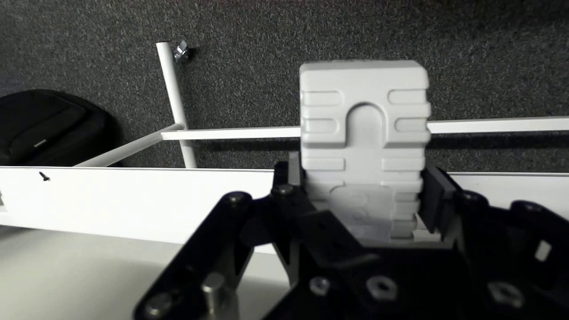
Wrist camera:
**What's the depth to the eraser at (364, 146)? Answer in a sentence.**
From where the picture was taken, the eraser at (364, 146) is about 0.148 m away.

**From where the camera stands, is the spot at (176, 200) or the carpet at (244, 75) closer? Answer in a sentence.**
Measured from the camera, the closer of the spot at (176, 200) and the carpet at (244, 75) is the spot at (176, 200).

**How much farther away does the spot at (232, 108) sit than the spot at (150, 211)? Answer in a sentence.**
The camera's distance to the spot at (232, 108) is greater than its distance to the spot at (150, 211) by 0.650 m.

